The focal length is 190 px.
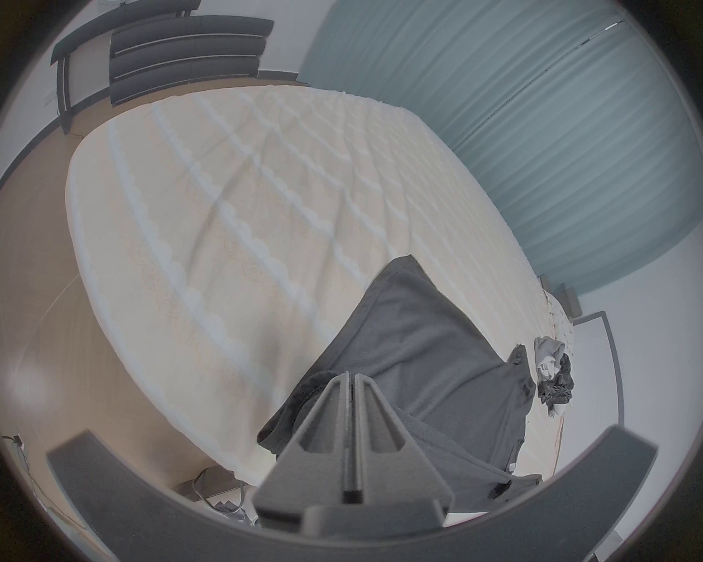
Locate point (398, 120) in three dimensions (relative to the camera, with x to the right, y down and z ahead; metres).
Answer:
(0.203, -0.683, 0.646)

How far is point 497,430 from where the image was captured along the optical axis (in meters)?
0.26

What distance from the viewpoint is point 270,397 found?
137mm

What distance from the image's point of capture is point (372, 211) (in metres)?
0.29

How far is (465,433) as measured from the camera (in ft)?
0.71

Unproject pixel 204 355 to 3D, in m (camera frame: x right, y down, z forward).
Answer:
(-0.115, 0.059, 0.123)

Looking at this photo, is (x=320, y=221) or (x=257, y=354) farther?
(x=320, y=221)

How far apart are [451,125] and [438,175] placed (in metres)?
1.03

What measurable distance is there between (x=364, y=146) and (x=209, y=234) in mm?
364

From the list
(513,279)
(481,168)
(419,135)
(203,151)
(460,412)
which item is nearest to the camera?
(203,151)

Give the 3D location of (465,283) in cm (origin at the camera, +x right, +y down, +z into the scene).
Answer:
(23.8, 0.5, 35.9)

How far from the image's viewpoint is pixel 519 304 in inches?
21.66

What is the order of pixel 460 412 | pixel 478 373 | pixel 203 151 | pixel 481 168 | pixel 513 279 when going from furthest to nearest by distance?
pixel 481 168 > pixel 513 279 > pixel 478 373 > pixel 460 412 > pixel 203 151

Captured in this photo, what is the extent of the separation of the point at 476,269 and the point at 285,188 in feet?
1.47

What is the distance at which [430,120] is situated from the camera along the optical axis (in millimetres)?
1101

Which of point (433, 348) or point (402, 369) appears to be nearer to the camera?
point (402, 369)

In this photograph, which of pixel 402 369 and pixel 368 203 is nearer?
pixel 402 369

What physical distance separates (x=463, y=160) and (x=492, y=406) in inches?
61.45

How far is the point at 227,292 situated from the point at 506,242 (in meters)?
1.07

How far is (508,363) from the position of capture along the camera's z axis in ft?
1.16

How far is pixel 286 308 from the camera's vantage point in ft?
0.56

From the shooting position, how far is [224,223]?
16.7 centimetres

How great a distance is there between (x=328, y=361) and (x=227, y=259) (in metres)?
0.14
